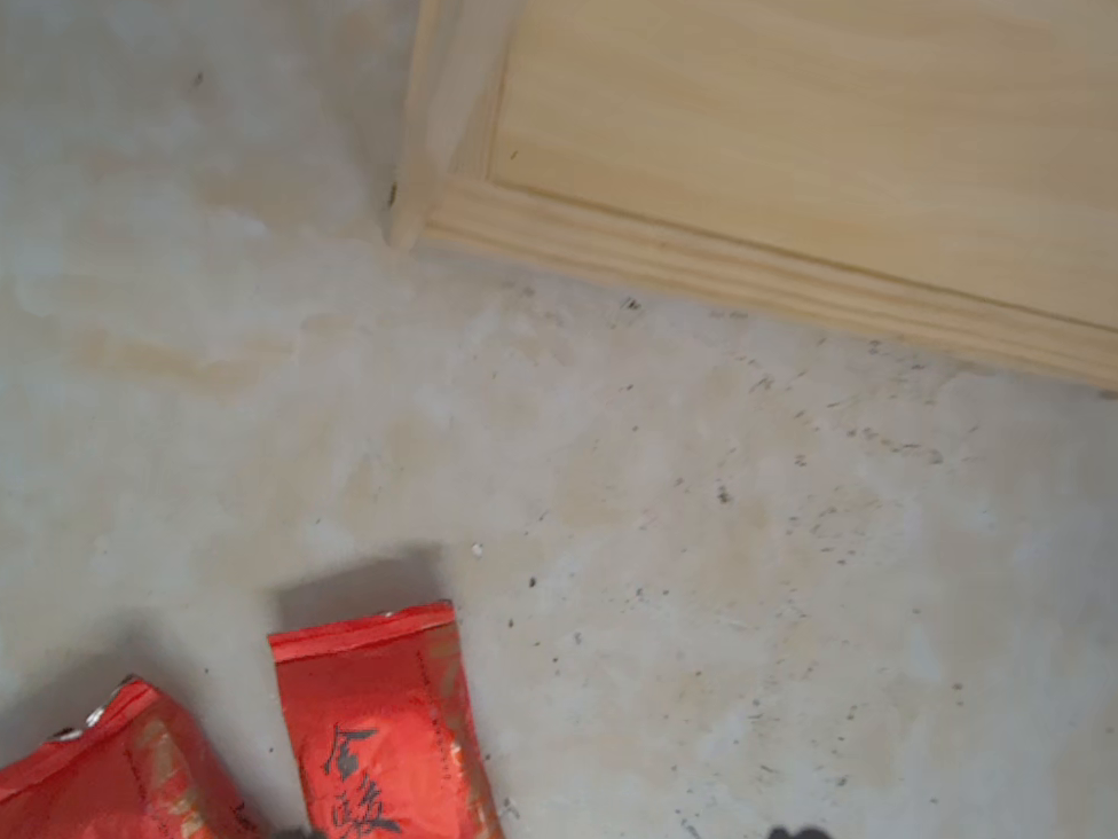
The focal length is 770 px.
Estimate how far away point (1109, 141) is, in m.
0.30
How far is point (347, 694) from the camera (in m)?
0.23
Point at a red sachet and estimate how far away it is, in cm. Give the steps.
Location: (375, 692)
Endpoints: (310, 813), (484, 773)
Span in pixels = sqrt((484 - 310)^2 + (813 - 773)^2) = 179 px
Actual span: about 5.1 cm
Distance from the camera = focal length * actual span / span in pixels = 770 * 5.1 / 179 = 21.9 cm
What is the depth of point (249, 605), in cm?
23.5
